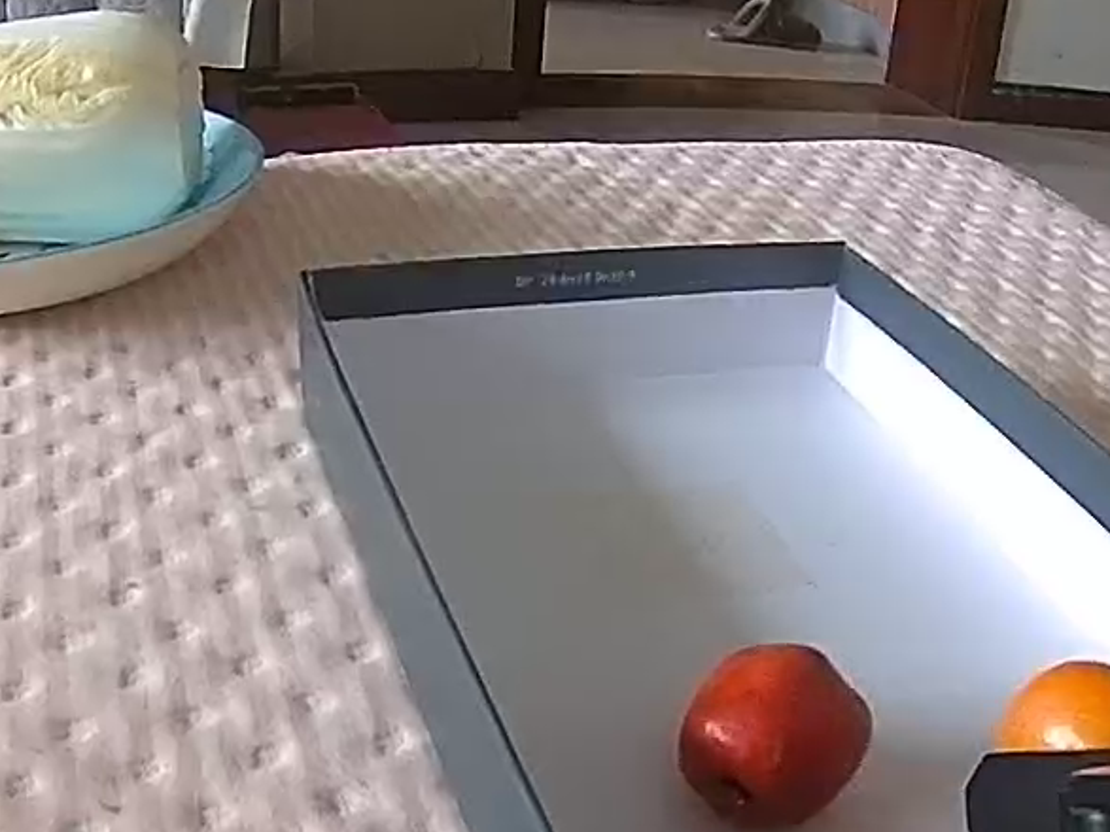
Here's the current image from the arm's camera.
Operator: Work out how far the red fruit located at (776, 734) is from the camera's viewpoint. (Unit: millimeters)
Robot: 250
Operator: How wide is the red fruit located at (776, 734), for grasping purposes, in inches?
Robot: 1.4
